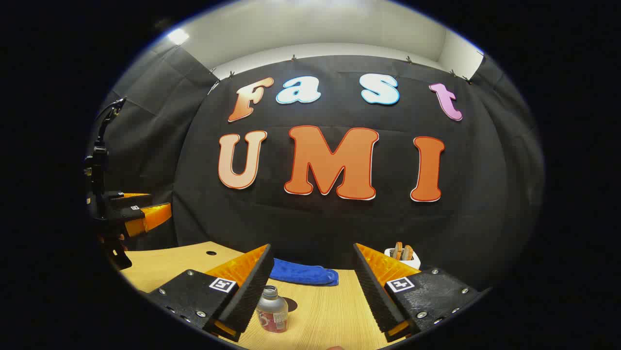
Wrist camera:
what depth is the blue cloth at pixel [302, 272] at
(Unit: metres)
0.512 meters
Which one is less deep in the scene, point [217, 209] or the white toaster at pixel [402, 253]?
the white toaster at pixel [402, 253]
I want to know how far point [391, 86] is from the camera. (Unit: metres)
0.592 meters
Depth to point [217, 245], please. (Unit: metres)
0.694 meters
